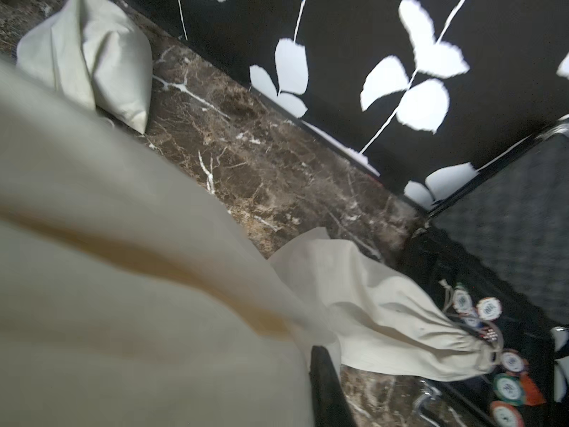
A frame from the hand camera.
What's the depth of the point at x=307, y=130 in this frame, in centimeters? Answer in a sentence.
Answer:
The point at x=307, y=130 sits 49.5 cm from the camera.
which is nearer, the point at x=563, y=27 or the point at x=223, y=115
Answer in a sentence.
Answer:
Of the point at x=223, y=115 and the point at x=563, y=27, the one nearer the lens is the point at x=563, y=27.
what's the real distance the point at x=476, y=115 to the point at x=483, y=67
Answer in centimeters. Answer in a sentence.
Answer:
The direct distance between the point at x=476, y=115 and the point at x=483, y=67 works out to 6.3 cm.
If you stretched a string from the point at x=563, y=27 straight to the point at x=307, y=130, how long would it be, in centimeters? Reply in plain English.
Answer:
Straight-line distance, the point at x=563, y=27 to the point at x=307, y=130: 35.9 cm.
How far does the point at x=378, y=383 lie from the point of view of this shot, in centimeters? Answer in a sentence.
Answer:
The point at x=378, y=383 lies at roughly 32.7 cm from the camera.
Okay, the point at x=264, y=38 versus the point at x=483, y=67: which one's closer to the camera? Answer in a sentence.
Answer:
In the comparison between the point at x=264, y=38 and the point at x=483, y=67, the closer to the camera is the point at x=483, y=67.
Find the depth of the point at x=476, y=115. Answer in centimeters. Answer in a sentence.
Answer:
The point at x=476, y=115 lies at roughly 33.8 cm from the camera.
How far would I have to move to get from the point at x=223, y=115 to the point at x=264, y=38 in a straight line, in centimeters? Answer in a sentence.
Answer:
Measured point to point, the point at x=223, y=115 and the point at x=264, y=38 are 14.6 cm apart.
